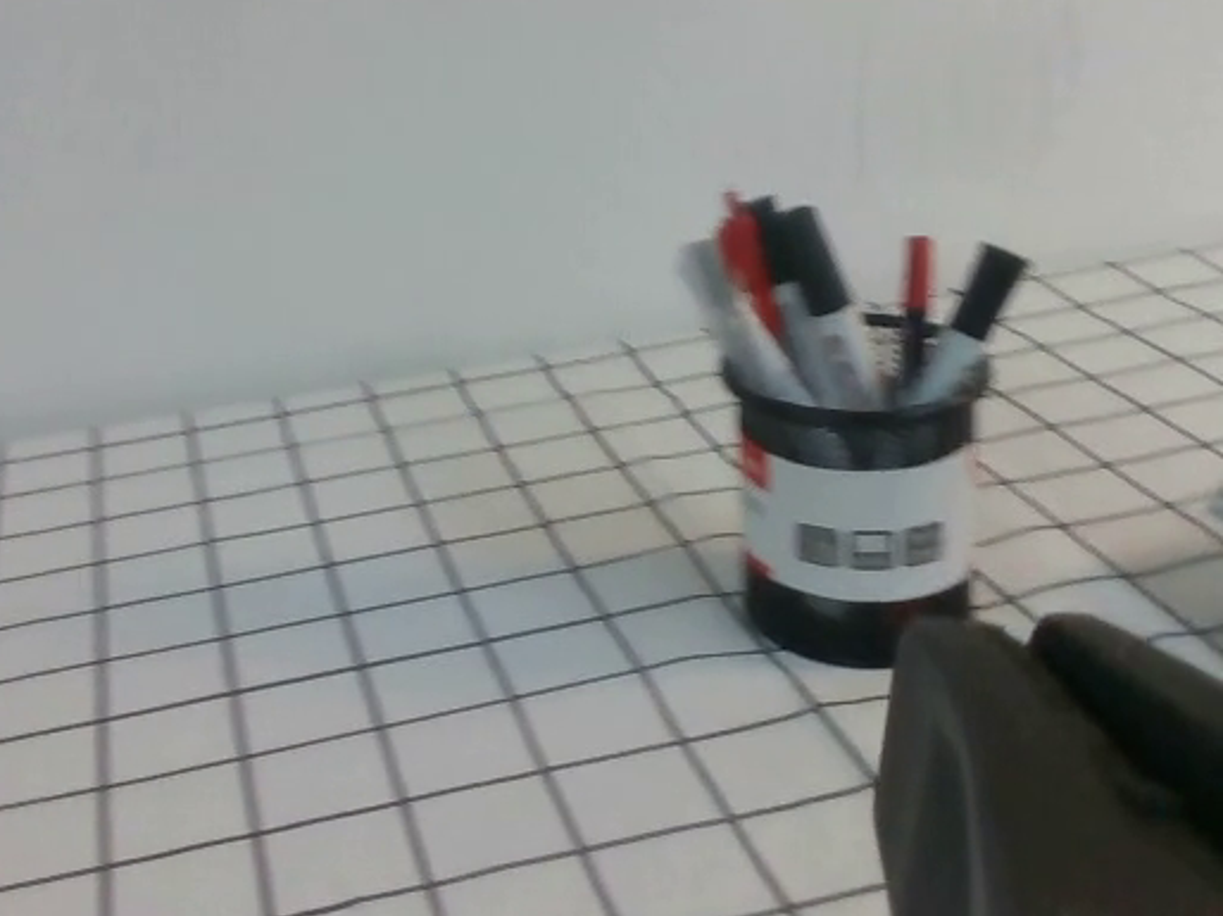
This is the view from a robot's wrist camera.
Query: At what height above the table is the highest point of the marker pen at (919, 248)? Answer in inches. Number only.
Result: 5.1
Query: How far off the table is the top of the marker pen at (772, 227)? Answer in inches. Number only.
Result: 5.8
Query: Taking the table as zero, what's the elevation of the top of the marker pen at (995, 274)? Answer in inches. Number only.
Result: 5.4
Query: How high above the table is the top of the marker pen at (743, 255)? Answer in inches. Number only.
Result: 5.8
